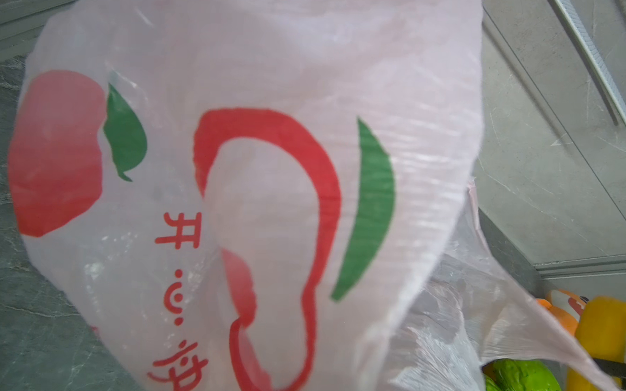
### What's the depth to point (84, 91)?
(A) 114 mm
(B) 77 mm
A

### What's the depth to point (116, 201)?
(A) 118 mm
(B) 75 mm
A

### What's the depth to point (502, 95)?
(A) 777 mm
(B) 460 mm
B

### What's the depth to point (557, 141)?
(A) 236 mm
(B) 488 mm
B

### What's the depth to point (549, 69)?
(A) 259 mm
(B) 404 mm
B

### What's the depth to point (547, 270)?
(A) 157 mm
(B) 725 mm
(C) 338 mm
B

